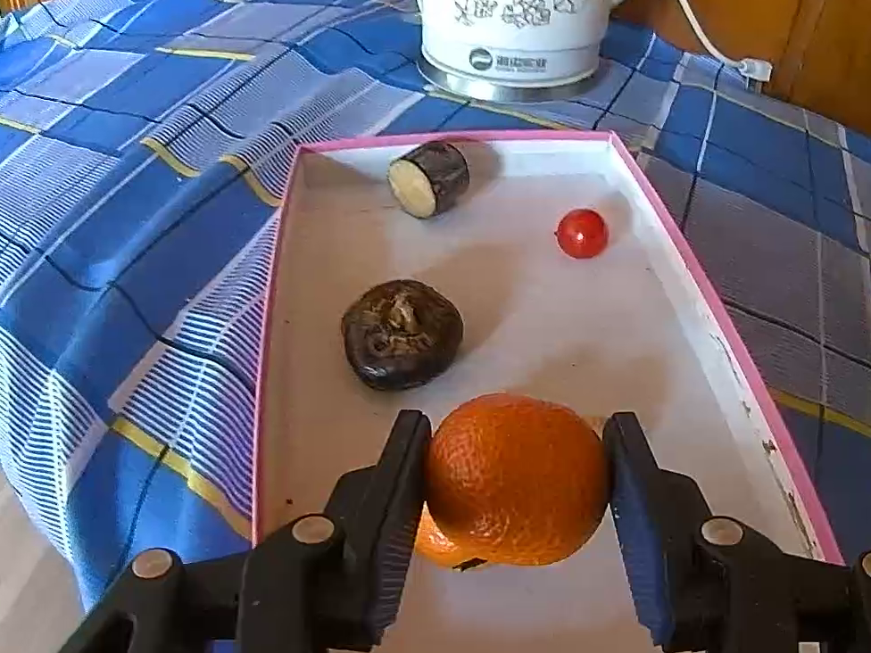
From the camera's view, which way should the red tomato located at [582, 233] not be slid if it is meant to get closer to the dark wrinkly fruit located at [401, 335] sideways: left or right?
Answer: Right
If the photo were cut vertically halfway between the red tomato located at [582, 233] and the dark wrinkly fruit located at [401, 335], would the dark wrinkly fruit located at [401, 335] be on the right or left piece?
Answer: Left
